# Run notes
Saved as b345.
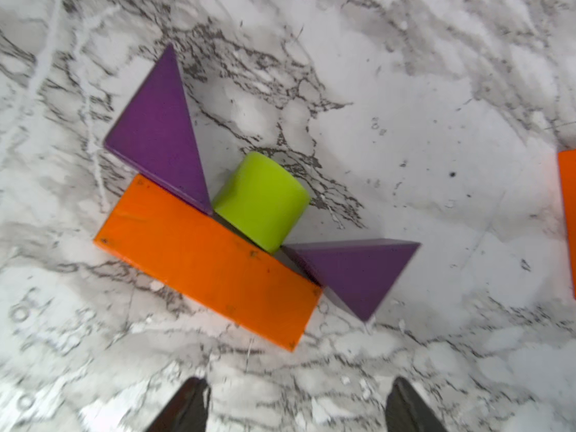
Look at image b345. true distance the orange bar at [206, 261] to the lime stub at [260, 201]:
3.1 centimeters
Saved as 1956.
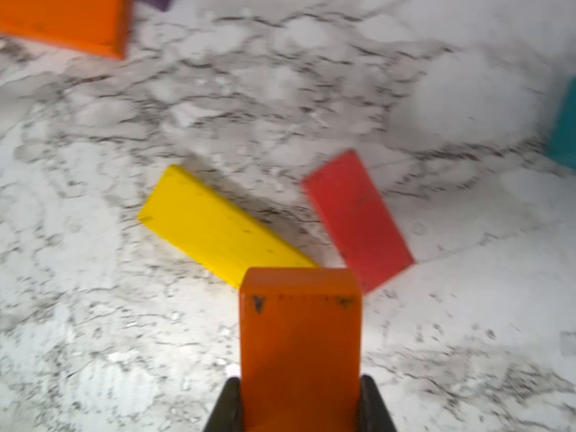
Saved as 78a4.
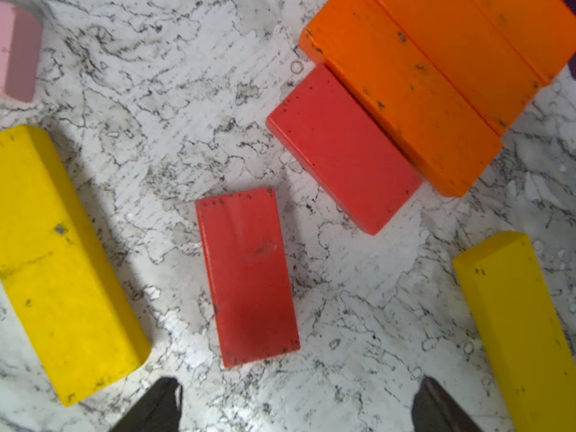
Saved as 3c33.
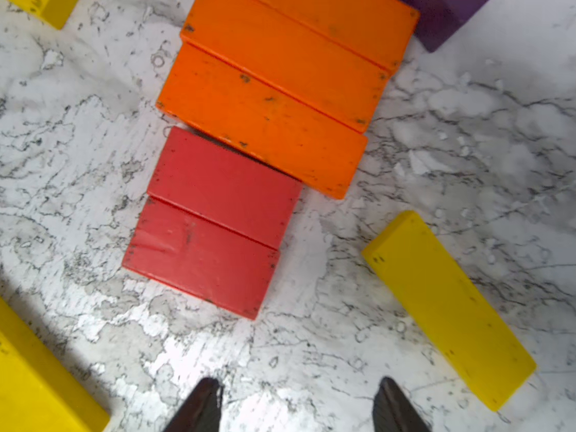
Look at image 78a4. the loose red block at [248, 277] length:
6.0 centimeters
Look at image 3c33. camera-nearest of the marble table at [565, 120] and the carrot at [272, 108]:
The carrot
